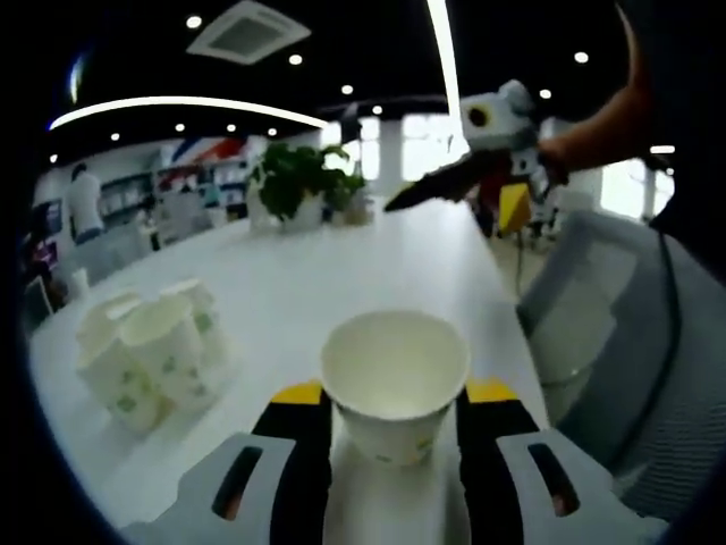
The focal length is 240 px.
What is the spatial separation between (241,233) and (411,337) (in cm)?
89.9

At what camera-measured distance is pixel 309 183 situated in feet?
2.17

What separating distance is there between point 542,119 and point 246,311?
5.41 m

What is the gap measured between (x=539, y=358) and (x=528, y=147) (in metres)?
0.23

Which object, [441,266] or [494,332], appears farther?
[441,266]

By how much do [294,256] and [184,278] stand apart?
26.9 centimetres

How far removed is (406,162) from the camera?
4771 mm

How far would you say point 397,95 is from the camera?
360.8 centimetres

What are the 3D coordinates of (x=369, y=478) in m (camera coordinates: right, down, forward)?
(-0.011, 0.121, 0.109)

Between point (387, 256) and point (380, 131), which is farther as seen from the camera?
point (380, 131)

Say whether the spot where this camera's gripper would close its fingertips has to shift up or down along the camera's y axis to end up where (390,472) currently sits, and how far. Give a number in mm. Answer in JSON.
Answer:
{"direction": "down", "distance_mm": 68}

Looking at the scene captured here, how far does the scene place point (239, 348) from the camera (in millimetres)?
218

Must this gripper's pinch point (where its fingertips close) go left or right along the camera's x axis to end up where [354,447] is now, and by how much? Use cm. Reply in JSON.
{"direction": "left", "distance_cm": 1.9}

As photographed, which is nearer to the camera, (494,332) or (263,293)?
(494,332)

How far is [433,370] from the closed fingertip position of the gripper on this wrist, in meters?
0.03

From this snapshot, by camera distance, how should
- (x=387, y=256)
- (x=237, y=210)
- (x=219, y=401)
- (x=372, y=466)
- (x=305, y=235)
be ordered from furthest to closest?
(x=237, y=210), (x=305, y=235), (x=387, y=256), (x=219, y=401), (x=372, y=466)

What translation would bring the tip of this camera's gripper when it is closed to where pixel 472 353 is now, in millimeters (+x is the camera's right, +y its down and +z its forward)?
(86, 22, 92)

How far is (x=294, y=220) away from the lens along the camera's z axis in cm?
71.7

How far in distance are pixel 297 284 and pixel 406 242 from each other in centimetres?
30.4

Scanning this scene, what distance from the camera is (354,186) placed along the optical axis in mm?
754

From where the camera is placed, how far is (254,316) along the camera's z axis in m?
0.28

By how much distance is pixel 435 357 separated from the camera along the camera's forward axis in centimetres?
10.6

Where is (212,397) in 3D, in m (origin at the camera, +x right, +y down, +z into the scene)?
(-0.152, 0.104, 0.150)

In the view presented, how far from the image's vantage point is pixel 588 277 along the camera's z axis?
201 millimetres

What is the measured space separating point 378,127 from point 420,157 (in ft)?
3.87

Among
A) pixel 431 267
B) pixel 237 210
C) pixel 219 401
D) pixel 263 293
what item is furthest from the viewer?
pixel 237 210

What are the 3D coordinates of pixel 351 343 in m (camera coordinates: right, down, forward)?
(-0.017, 0.031, 0.111)
